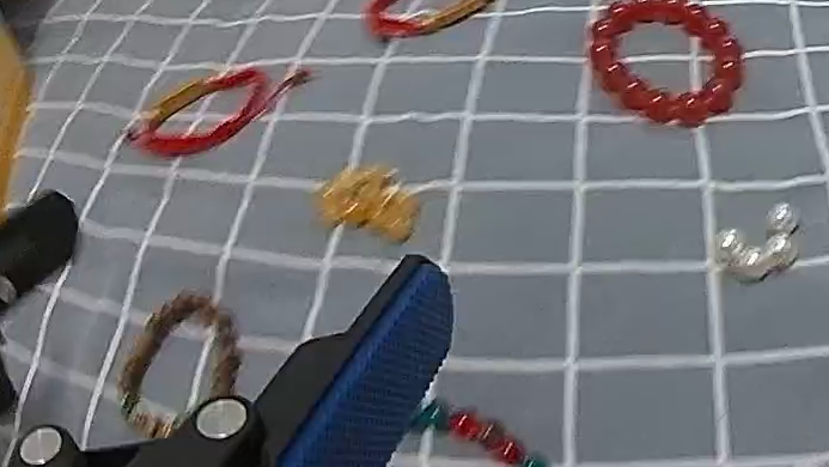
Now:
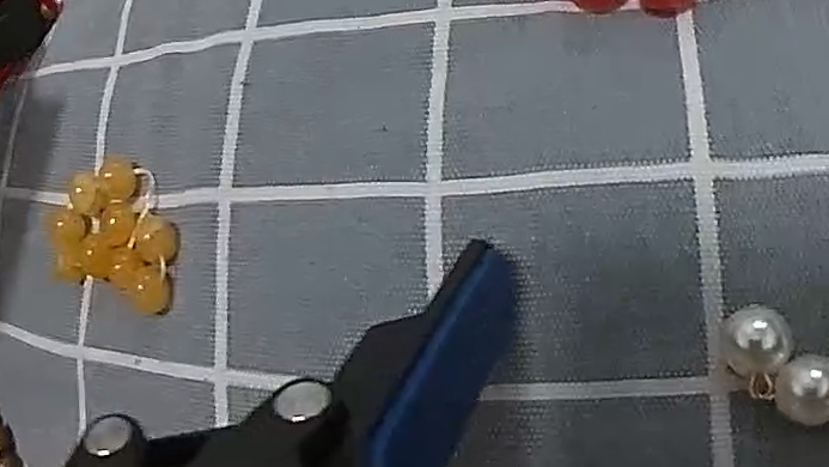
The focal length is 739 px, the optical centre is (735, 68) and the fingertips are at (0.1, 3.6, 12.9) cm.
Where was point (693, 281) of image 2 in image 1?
[700, 224]
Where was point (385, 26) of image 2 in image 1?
[550, 120]
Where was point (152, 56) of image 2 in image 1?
[398, 119]
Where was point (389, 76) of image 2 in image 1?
[553, 140]
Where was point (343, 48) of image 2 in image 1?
[526, 127]
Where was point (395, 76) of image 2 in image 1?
[556, 140]
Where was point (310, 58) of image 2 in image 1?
[507, 129]
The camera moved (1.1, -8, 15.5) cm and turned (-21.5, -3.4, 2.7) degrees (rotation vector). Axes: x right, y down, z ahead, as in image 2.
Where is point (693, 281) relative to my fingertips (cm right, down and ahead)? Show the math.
In image 1: (700, 224)
Lens distortion: small
Corrected for the turn = (700, 224) rotated by (21.5, 3.4, -2.7) degrees = (745, -56)
Disparity in y = -56 − 281 = -337 px
Pixels from centre = -56 − 68 = -124 px
Depth = (focal length × move down − pixels from centre × move ahead) ÷ disparity = (739 × (-8) − (-124) × 15.5) ÷ (-337) = (-5912 − (-1922)) ÷ (-337) = -3990 ÷ (-337) = 11.8 cm
Right of the camera = (x − centre x) × depth ÷ focal length = (693 − 735) × 11.8 ÷ 739 = -0.7 cm
Down from the camera = (y − centre y) × depth ÷ focal length = (281 − 68) × 11.8 ÷ 739 = 3.4 cm
From the fingertips = (right, down, depth) − fingertips = (-0.7, 3.4, 11.8) − (0.1, 3.6, 12.9) = (-0.8, -0.2, -1.1) cm
If I closed now, would that point be between the fingertips? yes
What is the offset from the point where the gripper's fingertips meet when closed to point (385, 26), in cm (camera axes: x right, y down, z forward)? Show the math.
In image 1: (550, 120)
Lens distortion: too large to triangulate
Estimated depth ≈ 14.1 cm
Right of the camera ≈ -7.3 cm
Down from the camera ≈ -0.9 cm
From the fingertips = (right, down, depth) − fingertips = (-7.3, -0.9, 14.1) − (0.1, 3.6, 12.9) = (-7.4, -4.5, 1.2) cm
If I closed now, would that point be between the fingertips? no
